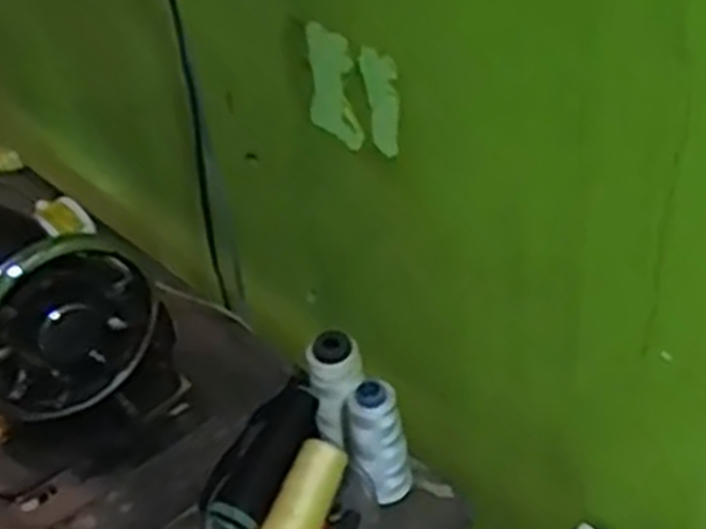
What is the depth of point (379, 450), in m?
0.748
